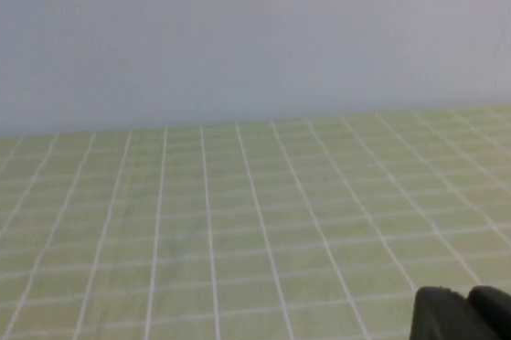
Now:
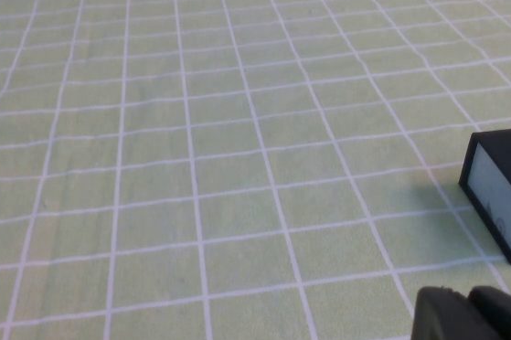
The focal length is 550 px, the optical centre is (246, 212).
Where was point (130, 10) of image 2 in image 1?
[164, 174]
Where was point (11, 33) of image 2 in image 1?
[56, 194]
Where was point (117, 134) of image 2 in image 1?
[148, 290]
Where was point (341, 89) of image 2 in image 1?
[356, 249]
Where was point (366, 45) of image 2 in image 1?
[377, 209]
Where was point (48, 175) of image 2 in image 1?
[82, 329]
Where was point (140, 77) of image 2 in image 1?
[171, 235]
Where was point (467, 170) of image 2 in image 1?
hidden
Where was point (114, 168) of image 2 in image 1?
[144, 322]
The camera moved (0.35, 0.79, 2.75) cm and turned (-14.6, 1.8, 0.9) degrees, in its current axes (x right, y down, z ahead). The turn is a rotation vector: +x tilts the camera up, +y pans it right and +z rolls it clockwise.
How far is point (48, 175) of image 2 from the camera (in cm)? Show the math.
In image 1: (82, 329)
Lens distortion: small
With the camera's turn undone = (82, 329) rotated by (14.6, -1.8, -0.9) degrees = (67, 190)
Shift in x = 67 - 48 = 19 px
Pixels from centre = 67 - 246 = -179 px
Depth = (focal length × move right - pixels from centre × move ahead) / shift = (550 × 0.35 - (-179) × 2.75) / 19 = (192.5 - (-492.25)) / 19 = 684.75 / 19 = 36.0 cm
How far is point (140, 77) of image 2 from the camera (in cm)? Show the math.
In image 1: (171, 235)
Lens distortion: small
With the camera's turn undone = (171, 235) rotated by (14.6, -1.8, -0.9) degrees = (151, 94)
Shift in y = 94 - 77 = 17 px
Pixels from centre = 94 - 212 = -118 px
Depth = (focal length × move down - pixels from centre × move ahead) / shift = (550 × 0.79 - (-118) × 2.75) / 17 = (434.5 - (-324.5)) / 17 = 759 / 17 = 44.6 cm
